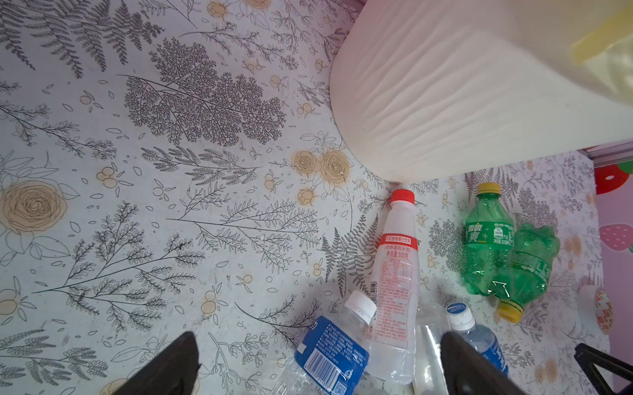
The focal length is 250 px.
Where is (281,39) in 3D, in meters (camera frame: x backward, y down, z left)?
(-0.317, -0.184, 0.044)

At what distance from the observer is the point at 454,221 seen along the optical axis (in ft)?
1.303

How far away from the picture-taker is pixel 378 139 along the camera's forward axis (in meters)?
0.279

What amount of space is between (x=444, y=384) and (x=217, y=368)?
247 mm

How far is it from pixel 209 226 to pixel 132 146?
0.318ft

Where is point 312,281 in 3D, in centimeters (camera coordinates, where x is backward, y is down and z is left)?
(-28.6, 9.1, 0.4)

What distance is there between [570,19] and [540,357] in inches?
21.81

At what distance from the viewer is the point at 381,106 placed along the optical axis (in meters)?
0.249

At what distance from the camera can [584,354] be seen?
0.314 metres

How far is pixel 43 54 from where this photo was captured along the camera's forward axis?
0.222 meters

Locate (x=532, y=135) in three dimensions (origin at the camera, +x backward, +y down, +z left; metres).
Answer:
(-0.182, -0.043, -0.160)

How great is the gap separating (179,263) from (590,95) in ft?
1.051

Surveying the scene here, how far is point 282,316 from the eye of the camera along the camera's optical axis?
0.875 ft

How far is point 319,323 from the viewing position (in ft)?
0.811

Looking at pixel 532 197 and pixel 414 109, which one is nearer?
pixel 414 109

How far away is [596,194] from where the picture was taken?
0.618 m

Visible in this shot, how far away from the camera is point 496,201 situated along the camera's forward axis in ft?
1.240

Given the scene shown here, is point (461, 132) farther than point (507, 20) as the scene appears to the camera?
Yes

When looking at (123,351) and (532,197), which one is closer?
(123,351)

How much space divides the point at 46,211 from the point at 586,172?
992 millimetres

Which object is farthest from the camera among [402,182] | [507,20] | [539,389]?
[539,389]

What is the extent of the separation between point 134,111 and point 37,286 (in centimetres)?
15.5

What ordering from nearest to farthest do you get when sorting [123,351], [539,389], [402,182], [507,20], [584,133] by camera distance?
[507,20] < [584,133] < [123,351] < [402,182] < [539,389]
